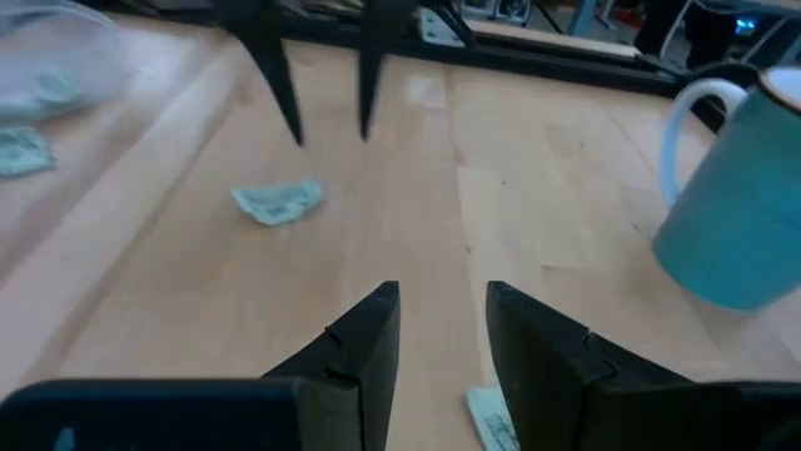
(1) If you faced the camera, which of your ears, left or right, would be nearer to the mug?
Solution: left
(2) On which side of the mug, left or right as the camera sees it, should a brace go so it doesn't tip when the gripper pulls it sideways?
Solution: left
